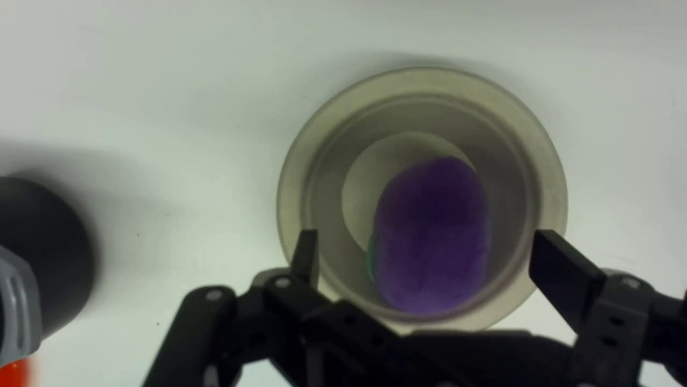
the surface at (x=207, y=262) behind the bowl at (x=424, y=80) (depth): 63 millimetres.
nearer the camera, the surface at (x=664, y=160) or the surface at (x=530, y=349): The surface at (x=530, y=349).
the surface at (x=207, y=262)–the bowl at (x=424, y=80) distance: 182 millimetres.
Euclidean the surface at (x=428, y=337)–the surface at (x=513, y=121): 148 millimetres.
